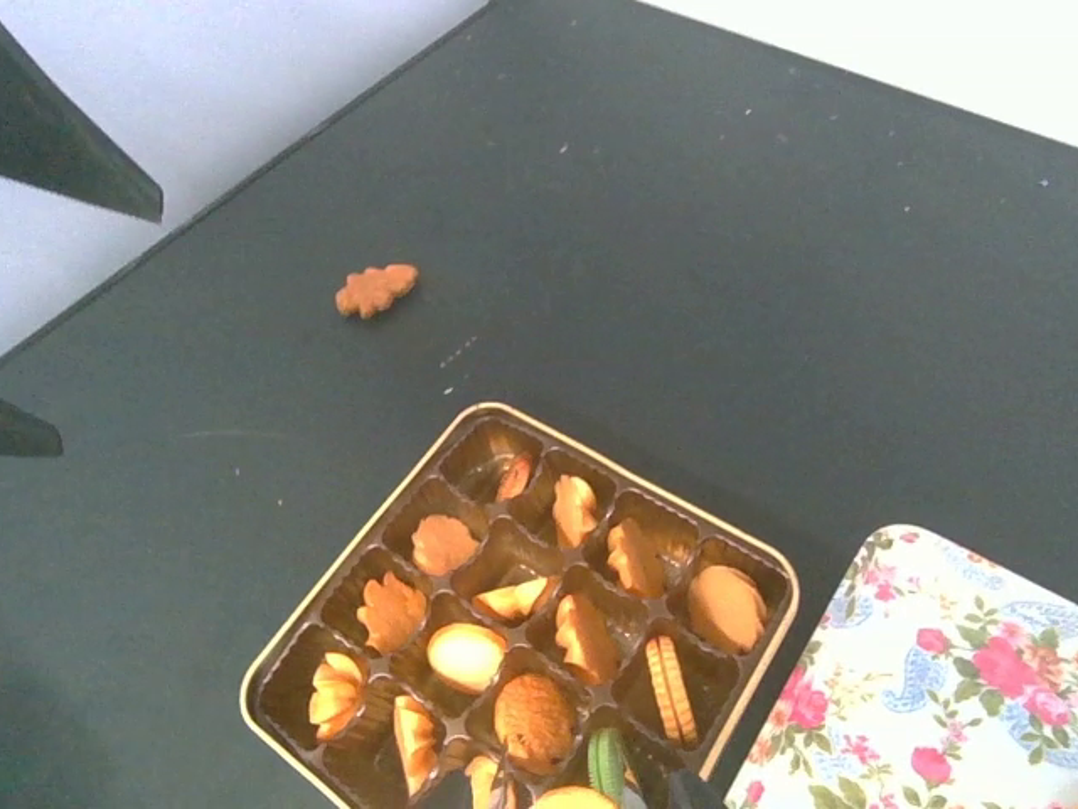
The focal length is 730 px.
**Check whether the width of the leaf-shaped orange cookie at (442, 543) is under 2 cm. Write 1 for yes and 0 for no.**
0

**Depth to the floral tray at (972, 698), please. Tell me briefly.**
31.8 cm, roughly.

